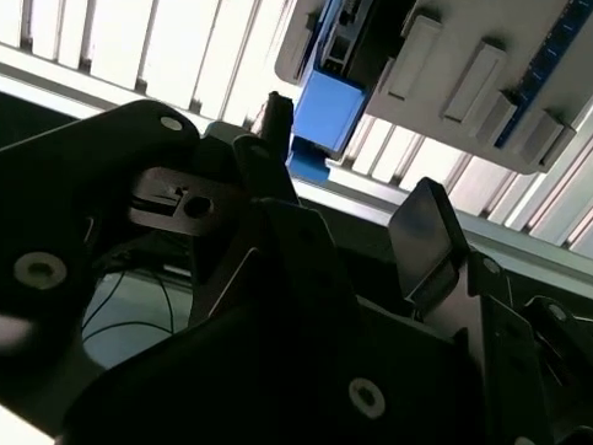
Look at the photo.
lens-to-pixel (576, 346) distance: 4 inches
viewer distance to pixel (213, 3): 12 inches
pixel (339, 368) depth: 3 inches
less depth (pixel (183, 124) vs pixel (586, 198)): Pixel (183, 124)
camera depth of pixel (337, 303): 3 inches
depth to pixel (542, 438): 3 inches
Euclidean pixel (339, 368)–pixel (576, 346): 3 inches
